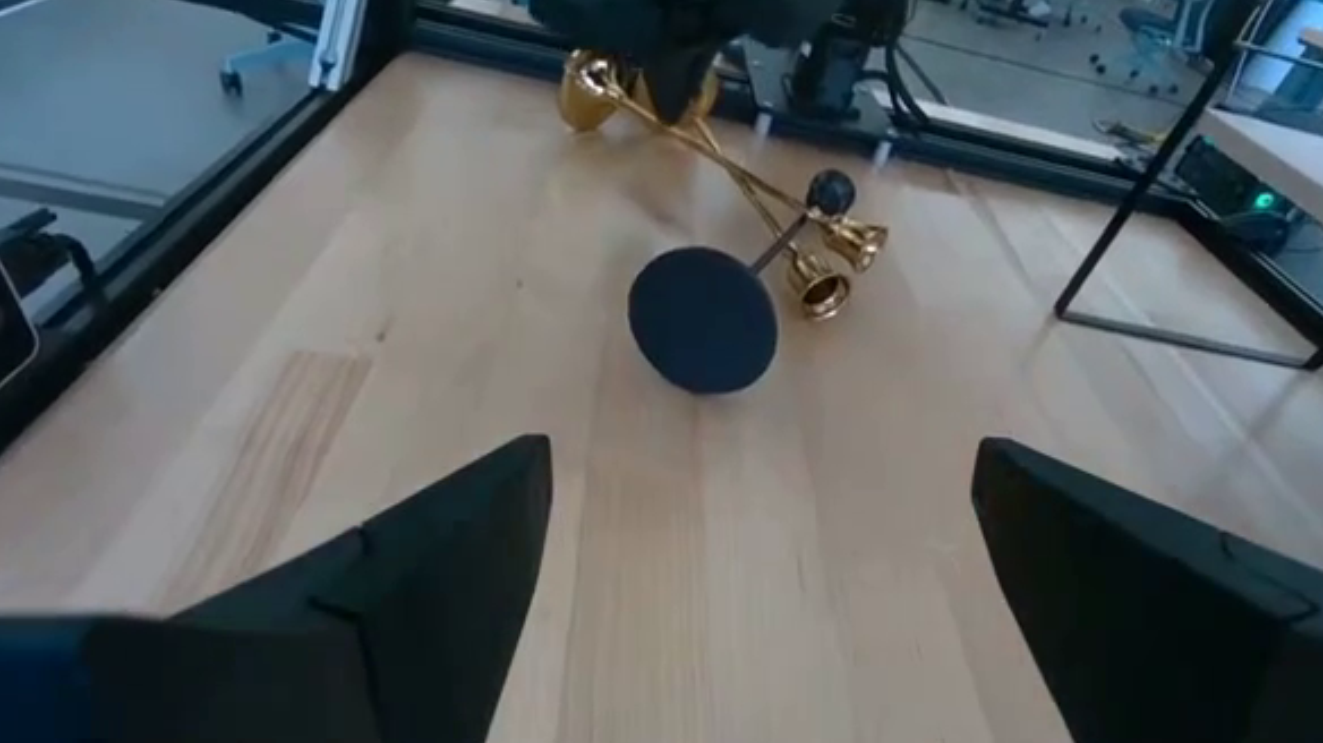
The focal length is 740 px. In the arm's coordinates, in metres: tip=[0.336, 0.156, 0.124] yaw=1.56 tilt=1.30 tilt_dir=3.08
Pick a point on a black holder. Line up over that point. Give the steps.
Black holder: at (705, 318)
Spot straight below the gripper: below the picture
Error right in the picture ≈ 0.009 m
Error up in the picture ≈ 0.184 m
Picture right, in the arm's axes = (cos(yaw), sin(yaw)) = (cos(1.56), sin(1.56)) = (0.011, 1.000)
Picture up, in the arm's axes = (-sin(yaw), cos(yaw)) = (-1.000, 0.011)
Move = error right × picture right + error up × picture up = 0.009 × (0.011, 1.000) + 0.184 × (-1.000, 0.011) = (-0.184, 0.011) m
Goal = tip + move = (0.336, 0.156) + (-0.184, 0.011) = (0.152, 0.167) m
Length of the move = √((-0.184)² + 0.011²) = 0.184 m
Lined up to begin with (within 0.02 m)? 0.184 ≥ 0.02, so no
